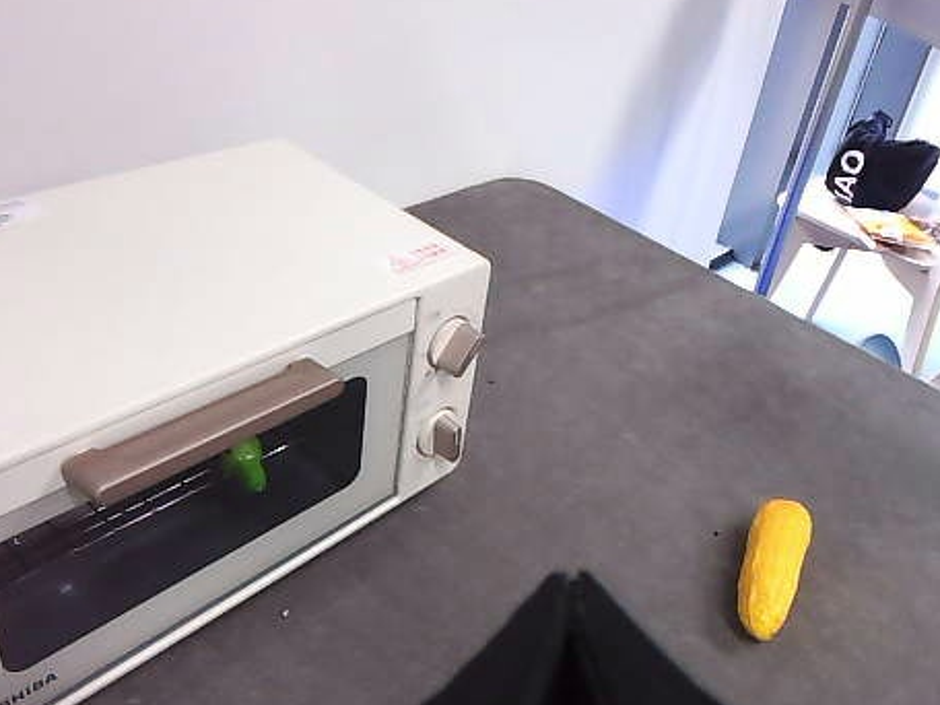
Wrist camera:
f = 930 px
direct distance the yellow elongated toy @ (776, 567)–the oven @ (163, 415) = 42.0 centimeters
the yellow elongated toy width, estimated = 4.3 centimeters
further back: the oven or the yellow elongated toy = the yellow elongated toy
